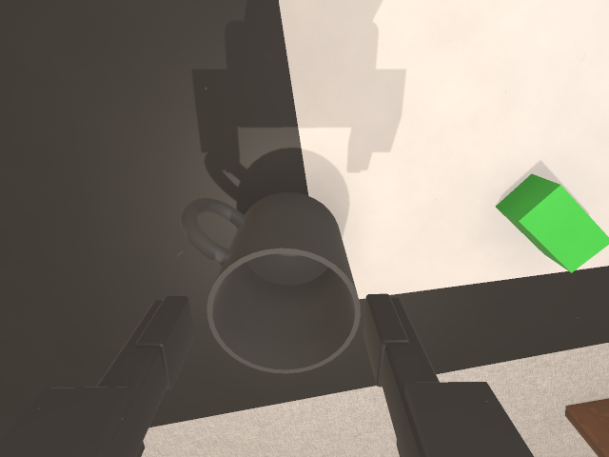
Is the block at column 554, row 222 less than 12 centimetres from the camera? Write 1 for yes and 0 for no. Answer: 0
Check whether the distance from the camera to the mug at column 279, row 289 is below 20 centimetres. Write 1 for yes and 0 for no. Answer: 0
What is the Euclidean distance between the mug at column 279, row 289 and the block at column 554, row 222? [cm] Tell me briefly. Answer: I get 21.0 centimetres.
Depth-wise, the spot at pixel column 338, row 11 or the spot at pixel column 113, row 247: which comes first? Tell me briefly. Answer: It's the spot at pixel column 338, row 11.
Seen from the camera, which is farther off, the spot at pixel column 382, row 240 or the spot at pixel column 363, row 108? Tell me briefly. Answer: The spot at pixel column 382, row 240 is farther.
